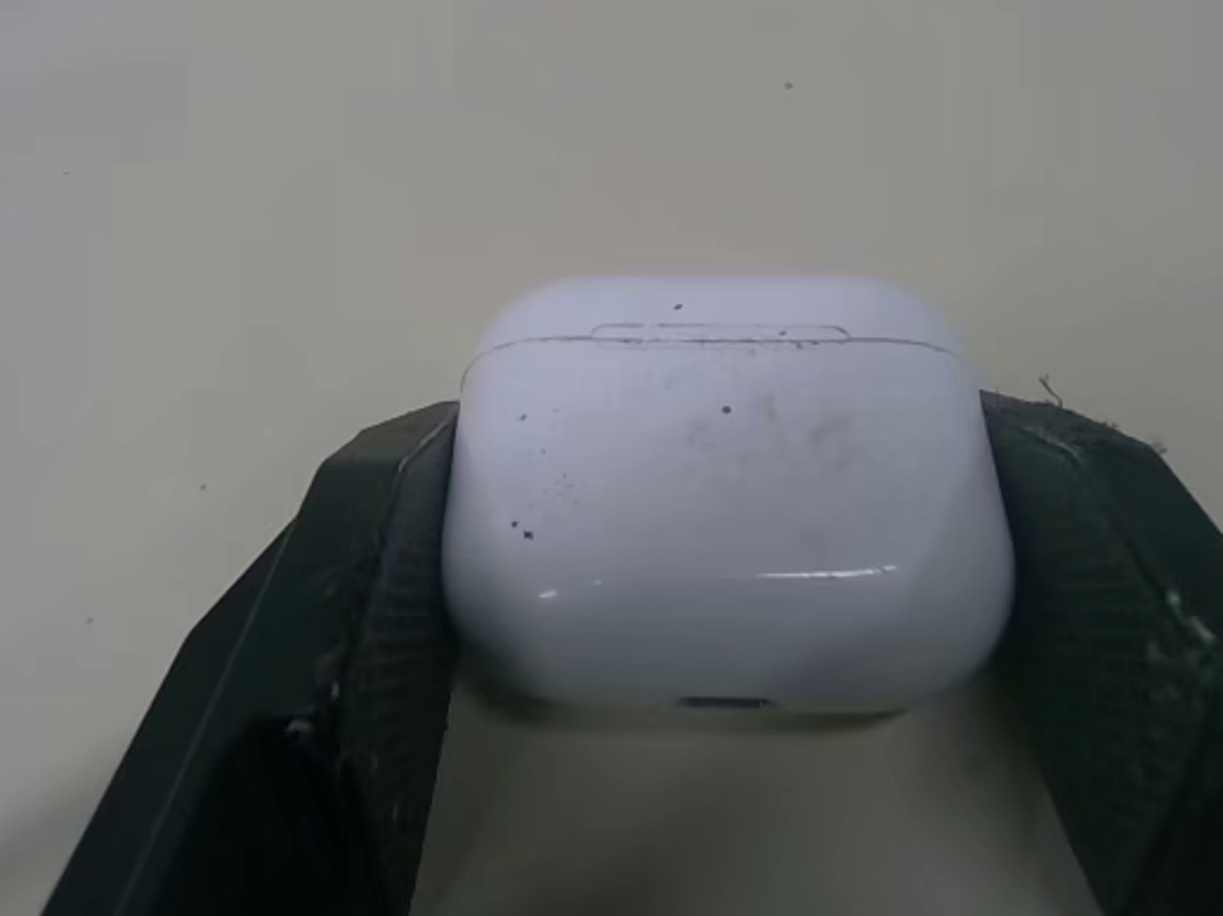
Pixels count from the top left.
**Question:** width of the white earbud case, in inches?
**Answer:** 1.9 inches.

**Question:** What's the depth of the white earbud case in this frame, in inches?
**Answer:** 3.0 inches.

